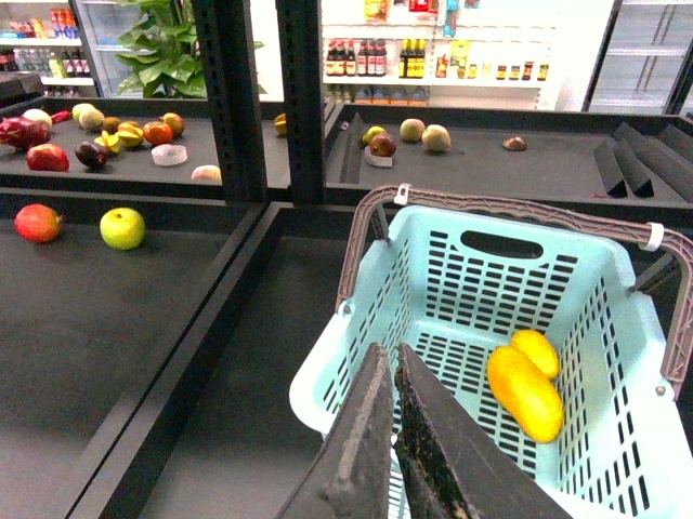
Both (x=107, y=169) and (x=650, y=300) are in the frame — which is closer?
(x=650, y=300)

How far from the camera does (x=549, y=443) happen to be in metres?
0.503

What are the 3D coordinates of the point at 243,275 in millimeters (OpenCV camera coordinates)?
(-169, 16, 712)

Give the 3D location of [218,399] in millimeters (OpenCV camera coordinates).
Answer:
(-168, 176, 566)

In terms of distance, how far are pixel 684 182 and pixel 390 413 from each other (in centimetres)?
139.2

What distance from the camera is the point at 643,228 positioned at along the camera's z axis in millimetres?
332

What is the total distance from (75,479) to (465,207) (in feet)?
1.505

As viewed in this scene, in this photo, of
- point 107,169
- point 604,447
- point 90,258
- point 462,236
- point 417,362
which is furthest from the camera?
point 107,169

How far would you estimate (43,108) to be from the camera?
1.649 m

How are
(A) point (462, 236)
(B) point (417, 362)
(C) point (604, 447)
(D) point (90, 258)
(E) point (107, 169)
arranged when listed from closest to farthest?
(B) point (417, 362) < (C) point (604, 447) < (A) point (462, 236) < (D) point (90, 258) < (E) point (107, 169)

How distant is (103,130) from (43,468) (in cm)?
136.0

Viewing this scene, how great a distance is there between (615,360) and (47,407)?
0.672 metres

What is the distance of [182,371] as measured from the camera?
0.533 metres

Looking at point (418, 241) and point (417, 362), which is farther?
point (418, 241)

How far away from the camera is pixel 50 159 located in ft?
3.744

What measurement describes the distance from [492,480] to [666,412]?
13.84 inches

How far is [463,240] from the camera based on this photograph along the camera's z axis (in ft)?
2.002

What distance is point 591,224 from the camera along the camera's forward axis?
34.7 centimetres

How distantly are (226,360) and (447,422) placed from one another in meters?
0.591

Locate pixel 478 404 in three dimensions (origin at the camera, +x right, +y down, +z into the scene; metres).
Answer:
(0.169, 0.179, 0.551)

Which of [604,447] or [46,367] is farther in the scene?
[46,367]

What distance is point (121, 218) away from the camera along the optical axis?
0.856m

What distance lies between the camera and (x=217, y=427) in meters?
0.531
